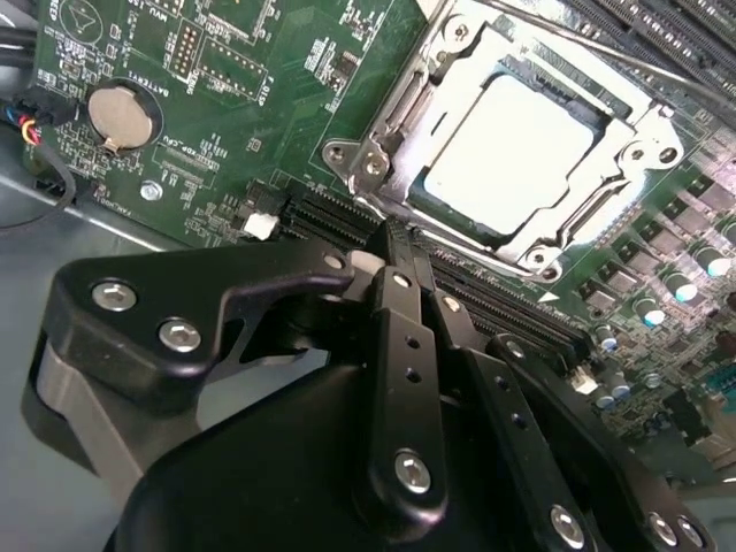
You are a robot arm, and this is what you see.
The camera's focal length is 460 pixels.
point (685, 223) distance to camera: 15.5 cm
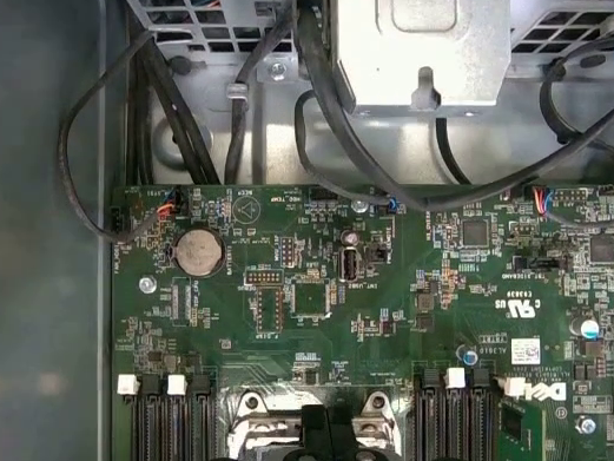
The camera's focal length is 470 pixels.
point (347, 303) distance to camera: 20.8 cm
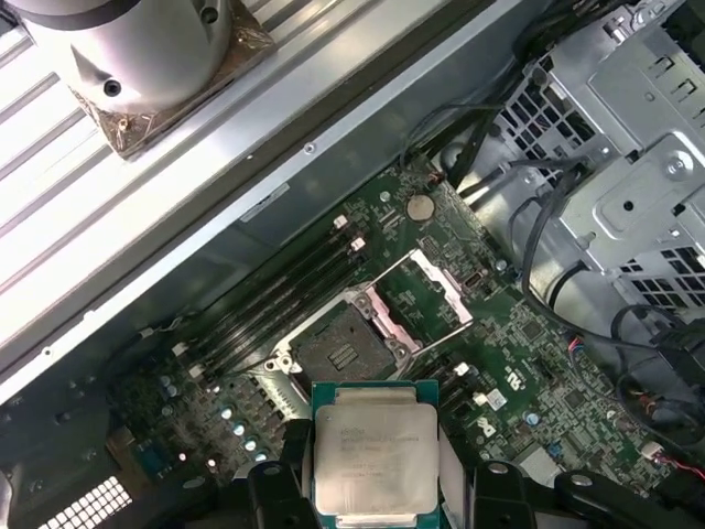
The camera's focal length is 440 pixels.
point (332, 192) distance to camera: 30.0 cm
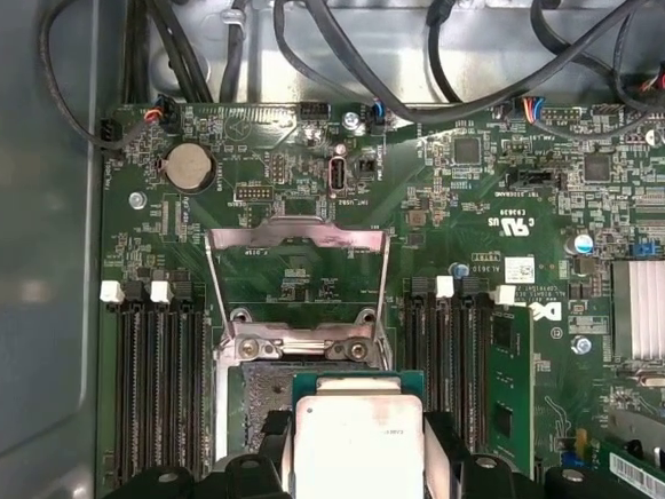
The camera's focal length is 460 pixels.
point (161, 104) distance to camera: 18.6 cm
